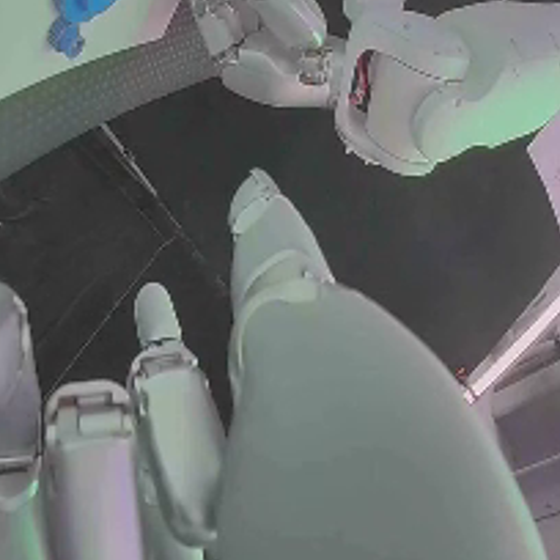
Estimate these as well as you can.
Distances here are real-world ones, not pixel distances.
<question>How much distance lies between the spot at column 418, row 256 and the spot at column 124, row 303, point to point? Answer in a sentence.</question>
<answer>distance from the spot at column 418, row 256 to the spot at column 124, row 303 is roughly 83.2 cm</answer>
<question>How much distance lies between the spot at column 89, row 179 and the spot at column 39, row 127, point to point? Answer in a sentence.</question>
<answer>distance from the spot at column 89, row 179 to the spot at column 39, row 127 is roughly 62.0 cm</answer>
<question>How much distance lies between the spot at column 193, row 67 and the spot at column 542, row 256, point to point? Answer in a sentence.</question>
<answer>distance from the spot at column 193, row 67 to the spot at column 542, row 256 is roughly 113.9 cm</answer>
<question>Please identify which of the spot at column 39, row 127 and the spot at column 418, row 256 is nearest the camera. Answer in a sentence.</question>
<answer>Looking at the spot at column 39, row 127 and the spot at column 418, row 256, the camera sits closer to the spot at column 39, row 127.</answer>
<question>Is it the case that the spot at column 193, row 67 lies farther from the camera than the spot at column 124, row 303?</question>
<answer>No.</answer>
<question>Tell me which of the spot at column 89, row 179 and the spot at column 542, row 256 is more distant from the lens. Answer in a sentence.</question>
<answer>Of the spot at column 89, row 179 and the spot at column 542, row 256, the more distant from the viewpoint is the spot at column 542, row 256.</answer>
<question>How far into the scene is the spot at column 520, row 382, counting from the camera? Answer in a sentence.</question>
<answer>Relative to the camera, the spot at column 520, row 382 sits at a depth of 254.8 cm.</answer>
